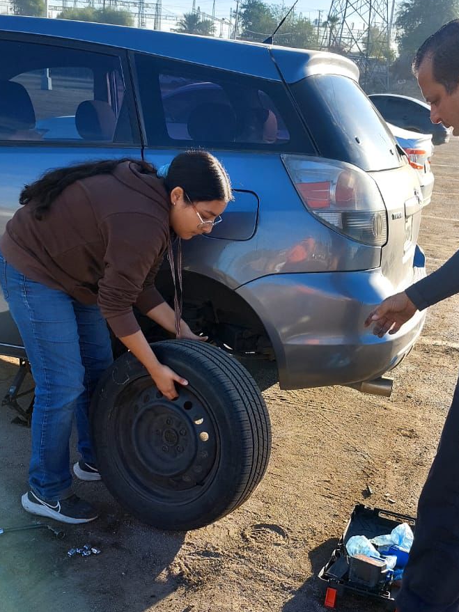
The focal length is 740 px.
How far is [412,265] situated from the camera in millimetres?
3756

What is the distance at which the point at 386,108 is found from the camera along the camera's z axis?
13714 mm

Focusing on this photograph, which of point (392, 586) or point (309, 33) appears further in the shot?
point (309, 33)

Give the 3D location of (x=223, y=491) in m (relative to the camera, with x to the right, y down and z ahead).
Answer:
(-0.02, 0.73, 2.88)

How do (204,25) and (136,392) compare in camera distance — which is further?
(204,25)

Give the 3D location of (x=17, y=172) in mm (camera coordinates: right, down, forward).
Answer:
(-969, -606, 3515)

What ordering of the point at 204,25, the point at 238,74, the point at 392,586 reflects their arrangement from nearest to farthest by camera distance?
the point at 392,586 → the point at 238,74 → the point at 204,25

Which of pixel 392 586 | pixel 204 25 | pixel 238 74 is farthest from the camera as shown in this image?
pixel 204 25

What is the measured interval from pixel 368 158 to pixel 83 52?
1422 mm

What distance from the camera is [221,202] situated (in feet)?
8.85

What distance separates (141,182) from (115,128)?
0.86m

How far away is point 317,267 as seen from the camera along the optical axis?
3.17 m

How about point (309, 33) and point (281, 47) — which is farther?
point (309, 33)

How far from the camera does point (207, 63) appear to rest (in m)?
3.41

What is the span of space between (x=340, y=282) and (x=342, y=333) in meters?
0.23

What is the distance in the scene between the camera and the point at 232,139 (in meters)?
3.35

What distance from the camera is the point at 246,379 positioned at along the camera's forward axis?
117 inches

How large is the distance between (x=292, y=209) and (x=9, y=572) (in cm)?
185

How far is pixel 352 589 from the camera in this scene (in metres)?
2.73

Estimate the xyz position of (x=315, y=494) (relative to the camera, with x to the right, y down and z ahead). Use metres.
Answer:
(0.41, 0.91, 3.50)

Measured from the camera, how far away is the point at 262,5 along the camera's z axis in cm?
6466

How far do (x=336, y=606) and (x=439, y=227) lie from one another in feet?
26.3

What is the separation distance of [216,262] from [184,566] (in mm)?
1276
